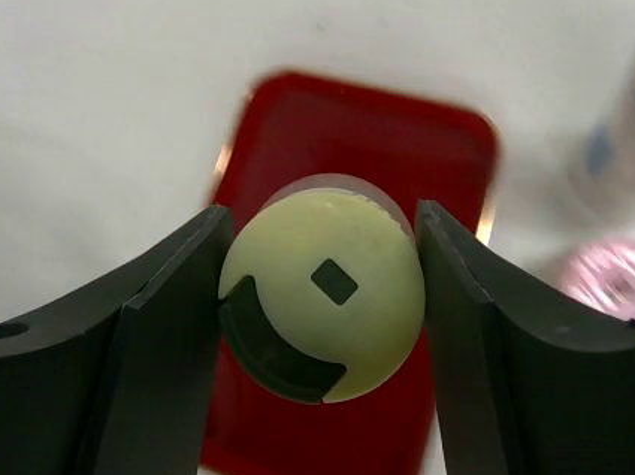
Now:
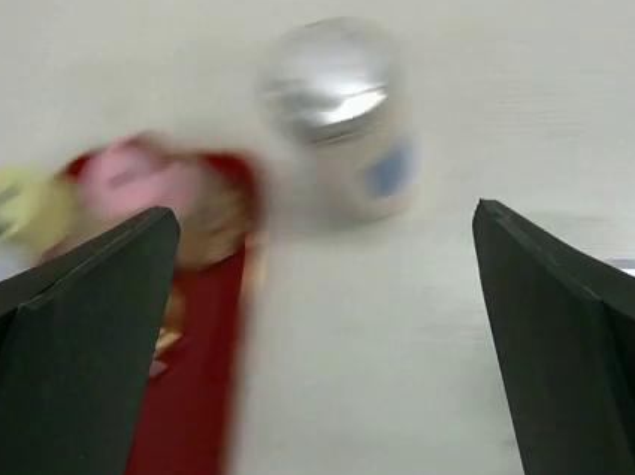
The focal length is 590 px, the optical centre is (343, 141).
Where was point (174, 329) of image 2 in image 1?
hidden
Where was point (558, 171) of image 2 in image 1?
out of view
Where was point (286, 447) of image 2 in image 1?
hidden
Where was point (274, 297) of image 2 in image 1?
hidden
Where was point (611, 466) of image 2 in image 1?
on the gripper
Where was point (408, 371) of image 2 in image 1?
hidden
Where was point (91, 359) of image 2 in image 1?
on the gripper
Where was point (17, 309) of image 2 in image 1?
on the gripper
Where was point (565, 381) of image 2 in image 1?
on the gripper
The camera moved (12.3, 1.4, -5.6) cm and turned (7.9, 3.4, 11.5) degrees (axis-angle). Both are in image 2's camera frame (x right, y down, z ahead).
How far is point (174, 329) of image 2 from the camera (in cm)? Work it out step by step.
In image 1: hidden, so can't triangulate
Depth ≈ 38.8 cm
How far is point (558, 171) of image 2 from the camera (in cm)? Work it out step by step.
In image 1: out of view, so can't triangulate
Depth ≈ 38.0 cm
